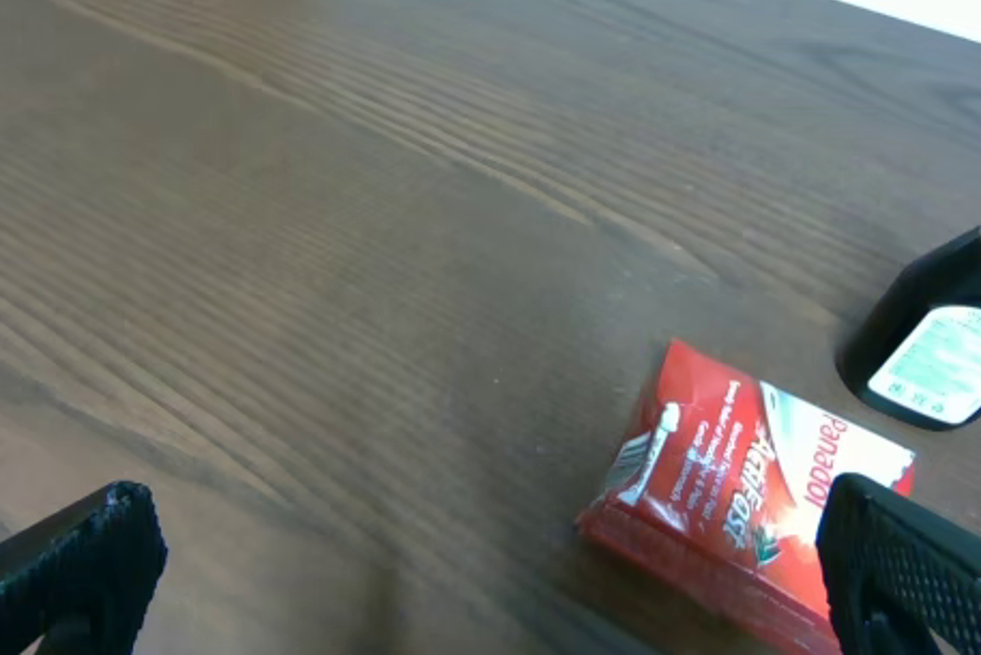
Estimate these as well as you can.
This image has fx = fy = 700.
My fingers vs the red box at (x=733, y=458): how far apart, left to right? Right by 8.1 centimeters.
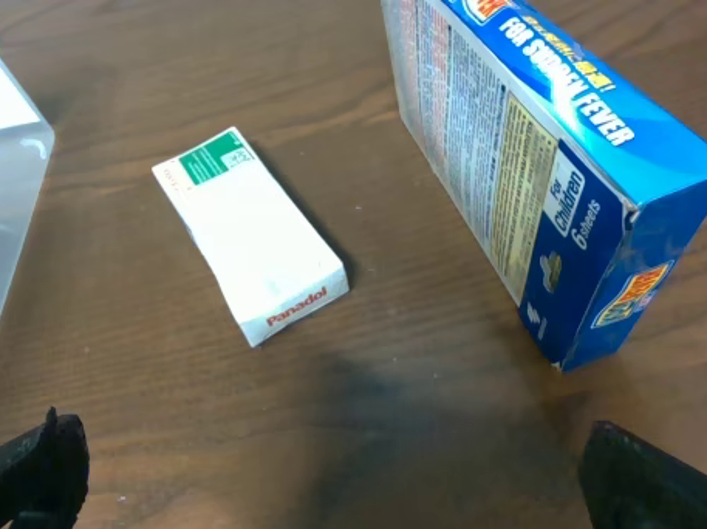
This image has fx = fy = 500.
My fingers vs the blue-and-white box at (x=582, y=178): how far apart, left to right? Right by 6.3 centimeters.
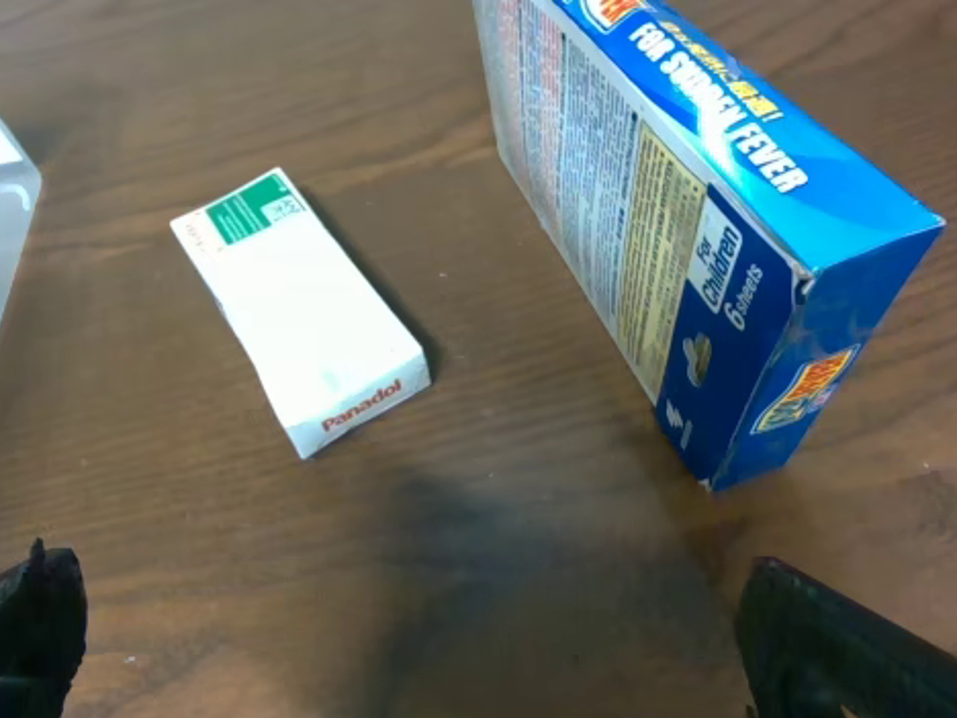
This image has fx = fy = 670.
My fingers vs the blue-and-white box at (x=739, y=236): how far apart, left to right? Right by 6.3 centimeters.
